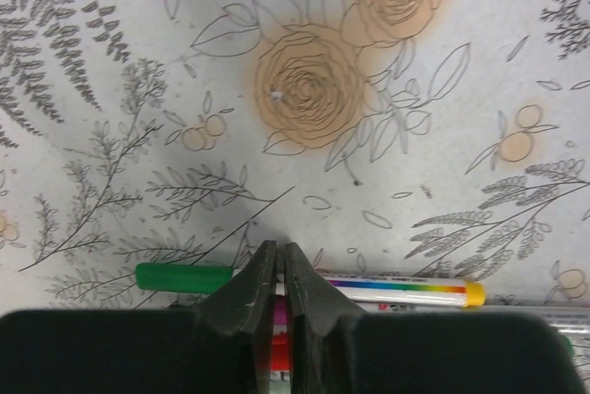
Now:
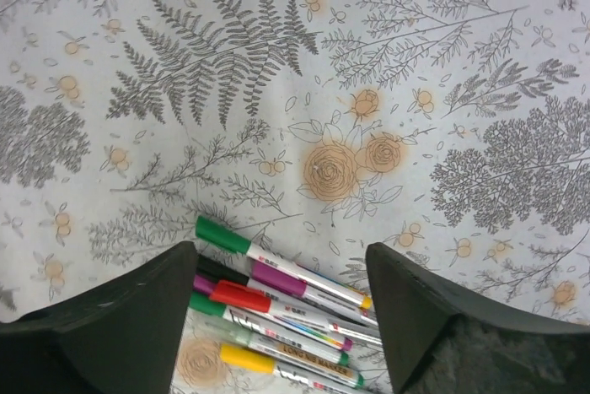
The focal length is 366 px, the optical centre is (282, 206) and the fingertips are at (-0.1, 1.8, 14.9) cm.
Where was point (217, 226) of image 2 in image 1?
[174, 264]
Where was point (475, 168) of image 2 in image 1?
out of view
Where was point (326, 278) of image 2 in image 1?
[384, 277]
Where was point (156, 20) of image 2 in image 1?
out of view
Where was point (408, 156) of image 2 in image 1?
out of view
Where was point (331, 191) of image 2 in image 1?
[327, 125]
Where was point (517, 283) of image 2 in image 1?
out of view
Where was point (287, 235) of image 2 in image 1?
[287, 232]
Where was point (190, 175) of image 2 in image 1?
[98, 205]
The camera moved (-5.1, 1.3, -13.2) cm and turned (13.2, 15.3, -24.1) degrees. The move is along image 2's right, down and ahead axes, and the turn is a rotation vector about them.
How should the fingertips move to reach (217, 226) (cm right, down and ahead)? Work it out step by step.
Match in image 1: (174, 264)
Lens distortion: small
With the camera's turn undone = (174, 264) rotated by (-13.2, -15.3, 24.1) degrees = (11, 284)
Shift in x = 11 - 217 = -206 px
Pixels from centre = 11 - 282 = -271 px
Depth = (focal length · move right - pixels from centre · move ahead) / shift = (366 · (-5.1) - (-271) · (-13.2)) / (-206) = (-1866.6 - 3577.2) / (-206) = -5443.8 / (-206) = 26.4 cm
Right of the camera = (x - centre x) · depth / focal length = (217 - 282) · 26.4 / 366 = -4.7 cm
Down from the camera = (y - centre y) · depth / focal length = (226 - 206) · 26.4 / 366 = 1.4 cm
Offset = (right, down, depth) - fingertips = (-4.7, 1.4, 26.4) - (-0.1, 1.8, 14.9) = (-4.6, -0.4, 11.5) cm
Is that point where the fingertips would close? no
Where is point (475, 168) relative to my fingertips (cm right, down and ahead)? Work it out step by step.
Match in image 1: out of view, so can't triangulate
Depth ≈ 27.6 cm
Right of the camera = (x - centre x) · depth / focal length = (475 - 282) · 27.6 / 366 = 14.6 cm
Down from the camera = (y - centre y) · depth / focal length = (168 - 206) · 27.6 / 366 = -2.9 cm
Offset = (right, down, depth) - fingertips = (14.6, -2.9, 27.6) - (-0.1, 1.8, 14.9) = (14.7, -4.7, 12.7) cm
Is that point where the fingertips would close? no
